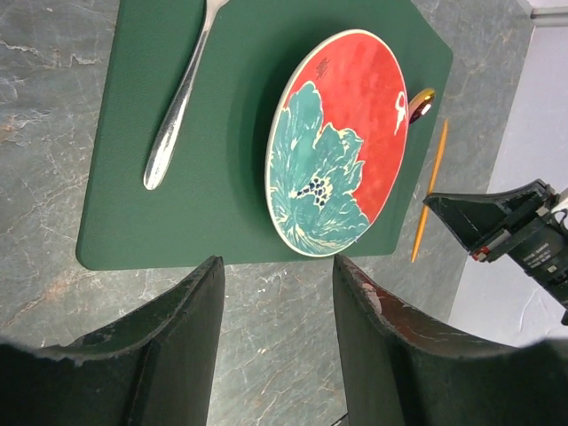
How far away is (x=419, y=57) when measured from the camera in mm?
469

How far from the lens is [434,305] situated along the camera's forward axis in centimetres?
80.3

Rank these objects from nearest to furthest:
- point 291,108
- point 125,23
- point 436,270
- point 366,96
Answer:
point 125,23 < point 291,108 < point 366,96 < point 436,270

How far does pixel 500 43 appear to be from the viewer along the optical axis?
2.101 ft

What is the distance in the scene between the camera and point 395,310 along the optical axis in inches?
3.59

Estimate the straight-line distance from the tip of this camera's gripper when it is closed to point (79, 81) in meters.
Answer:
0.164

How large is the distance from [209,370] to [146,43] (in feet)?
0.672

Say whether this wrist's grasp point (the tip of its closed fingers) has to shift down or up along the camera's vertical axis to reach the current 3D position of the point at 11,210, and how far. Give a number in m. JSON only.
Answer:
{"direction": "up", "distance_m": 0.020}

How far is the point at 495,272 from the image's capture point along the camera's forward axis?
0.854 metres

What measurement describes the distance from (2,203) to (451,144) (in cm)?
59.8

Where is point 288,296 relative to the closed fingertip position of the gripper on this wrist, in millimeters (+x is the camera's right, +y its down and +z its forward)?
(8, 73, 273)

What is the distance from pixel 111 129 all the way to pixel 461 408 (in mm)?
241

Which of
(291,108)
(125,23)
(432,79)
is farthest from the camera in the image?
(432,79)

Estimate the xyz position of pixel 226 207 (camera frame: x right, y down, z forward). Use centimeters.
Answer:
(-4.8, -0.5, 32.0)

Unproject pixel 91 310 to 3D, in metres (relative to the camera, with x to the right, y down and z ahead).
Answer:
(-0.133, 0.067, 0.263)

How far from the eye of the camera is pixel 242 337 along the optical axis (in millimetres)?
388

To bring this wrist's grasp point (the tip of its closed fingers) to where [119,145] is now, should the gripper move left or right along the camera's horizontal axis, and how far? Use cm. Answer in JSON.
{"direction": "left", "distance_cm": 10.3}

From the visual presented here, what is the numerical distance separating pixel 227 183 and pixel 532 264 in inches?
13.09

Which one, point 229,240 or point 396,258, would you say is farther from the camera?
point 396,258

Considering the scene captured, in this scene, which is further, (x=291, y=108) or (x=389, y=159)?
(x=389, y=159)

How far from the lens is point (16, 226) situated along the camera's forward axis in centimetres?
21.6

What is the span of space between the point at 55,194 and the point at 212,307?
16.1 centimetres

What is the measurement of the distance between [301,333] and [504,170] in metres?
0.628

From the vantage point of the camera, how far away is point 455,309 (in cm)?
92.4

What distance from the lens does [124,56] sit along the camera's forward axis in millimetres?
230

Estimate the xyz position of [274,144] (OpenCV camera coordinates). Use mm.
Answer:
(-7, -54, 304)

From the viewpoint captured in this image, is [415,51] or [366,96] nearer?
[366,96]
